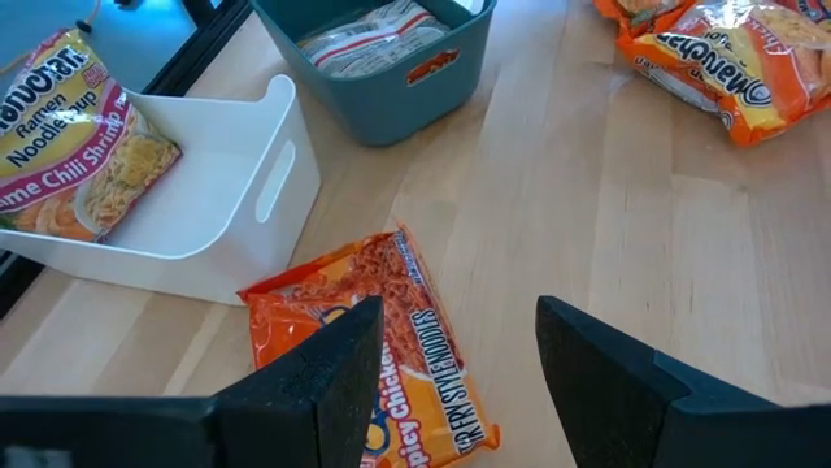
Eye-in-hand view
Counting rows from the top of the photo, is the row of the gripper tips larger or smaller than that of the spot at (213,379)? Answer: The row number is smaller for the gripper tips.
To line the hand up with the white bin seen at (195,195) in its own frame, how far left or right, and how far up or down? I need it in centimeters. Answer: To center the white bin seen at (195,195) on the tool axis, the gripper moves 18.9 centimeters to the left and 2.6 centimeters down.
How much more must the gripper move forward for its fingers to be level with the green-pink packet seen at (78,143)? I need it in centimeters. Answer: 18.2 centimeters forward.
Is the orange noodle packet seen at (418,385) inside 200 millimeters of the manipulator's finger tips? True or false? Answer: True.
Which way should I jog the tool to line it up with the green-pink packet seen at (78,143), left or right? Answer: It's left for the green-pink packet seen at (78,143).
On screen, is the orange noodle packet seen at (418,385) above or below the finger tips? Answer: In the photo, the orange noodle packet seen at (418,385) is below the finger tips.
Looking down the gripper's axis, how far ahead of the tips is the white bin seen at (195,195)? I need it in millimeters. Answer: Looks like 227 millimeters.
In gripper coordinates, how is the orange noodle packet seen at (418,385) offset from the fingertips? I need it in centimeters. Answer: It's 1.1 centimeters to the left, 8.3 centimeters down and 7.3 centimeters forward.
